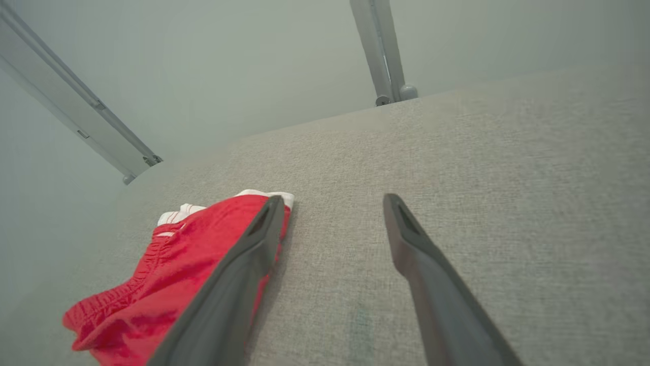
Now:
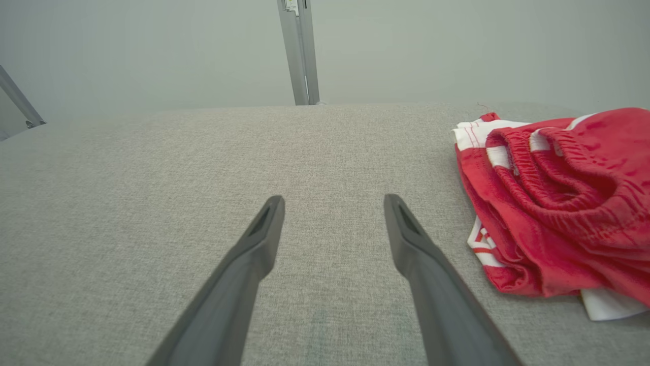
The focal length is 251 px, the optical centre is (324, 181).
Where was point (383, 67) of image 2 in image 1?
[489, 23]
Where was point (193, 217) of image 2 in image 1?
[310, 307]
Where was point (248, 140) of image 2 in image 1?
[350, 173]
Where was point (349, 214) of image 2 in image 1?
[564, 317]
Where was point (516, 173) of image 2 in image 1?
out of view
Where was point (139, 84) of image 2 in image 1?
[222, 108]
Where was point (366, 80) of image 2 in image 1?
[467, 46]
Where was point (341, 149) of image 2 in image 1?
[496, 176]
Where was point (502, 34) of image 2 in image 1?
out of view
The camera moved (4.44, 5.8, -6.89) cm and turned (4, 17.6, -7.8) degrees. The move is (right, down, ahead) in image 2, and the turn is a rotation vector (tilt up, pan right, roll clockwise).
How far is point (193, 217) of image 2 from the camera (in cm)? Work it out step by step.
Match in image 1: (310, 307)
Lens distortion: small
Without the rotation = (310, 307) rotated by (-4, -17.6, 7.8) degrees = (205, 332)
Parallax in y = 332 − 217 = 115 px
Pixels from centre = 332 − 181 = 151 px
Depth = (focal length × move down − pixels from centre × move ahead) / parallax = (251 × 5.8 − 151 × (-6.89)) / 115 = (1455.8 − (-1040.39)) / 115 = 2496.19 / 115 = 21.7 cm
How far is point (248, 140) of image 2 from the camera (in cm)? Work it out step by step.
Match in image 1: (350, 173)
Lens distortion: small
Without the rotation = (350, 173) rotated by (-4, -17.6, 7.8) degrees = (272, 189)
Parallax in y = 189 − 140 = 49 px
Pixels from centre = 189 − 181 = 8 px
Depth = (focal length × move down − pixels from centre × move ahead) / parallax = (251 × 5.8 − 8 × (-6.89)) / 49 = (1455.8 − (-55.12)) / 49 = 1510.92 / 49 = 30.8 cm
